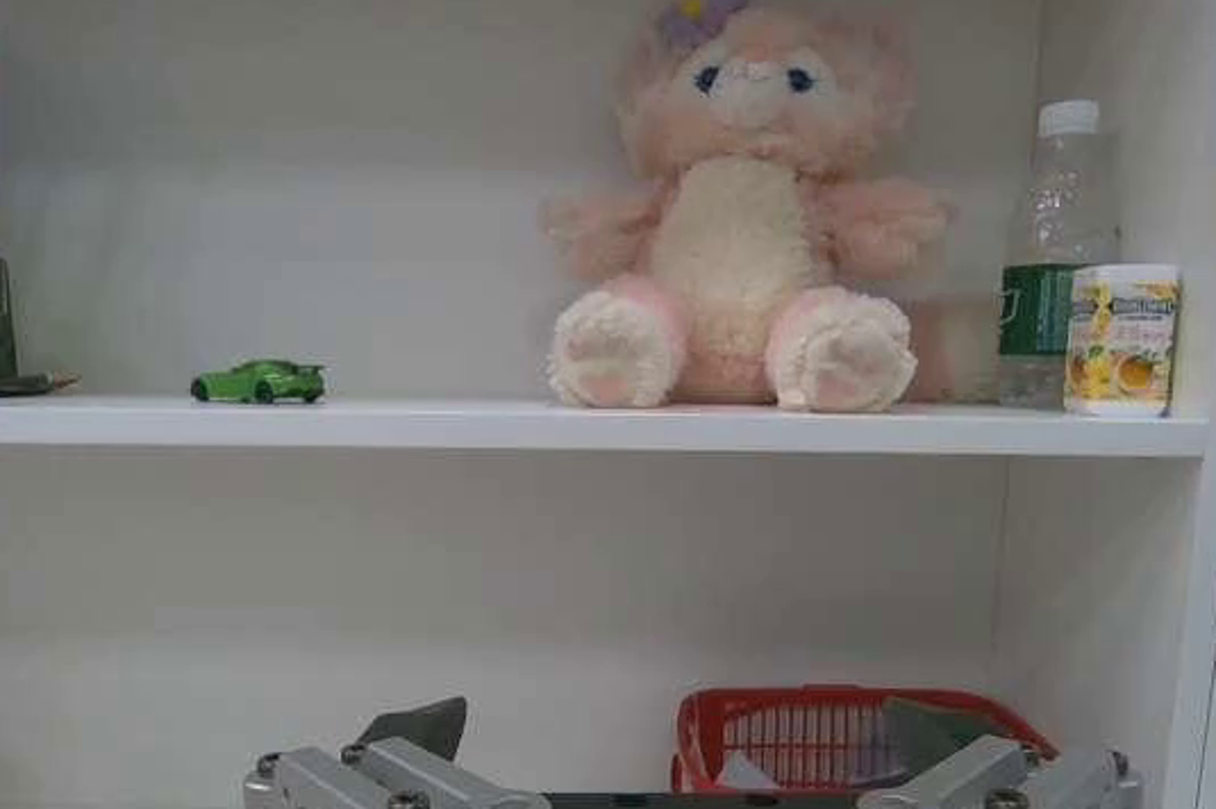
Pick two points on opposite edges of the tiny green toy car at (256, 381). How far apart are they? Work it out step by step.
Real span ≈ 7.6 cm
Opposite edges: (194, 381), (321, 381)
Apparent span = 321 - 194 = 127 px
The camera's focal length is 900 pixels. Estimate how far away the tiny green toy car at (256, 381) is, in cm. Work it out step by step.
Distance = focal length × real span / apparent span = 900 × 7.6 / 127 = 53.9 cm
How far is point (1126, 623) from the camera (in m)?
0.518
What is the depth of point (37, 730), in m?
0.728
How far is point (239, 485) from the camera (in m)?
0.692
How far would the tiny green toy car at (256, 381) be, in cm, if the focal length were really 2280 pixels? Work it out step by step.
Distance = focal length × real span / apparent span = 2280 × 7.6 / 127 = 136.4 cm
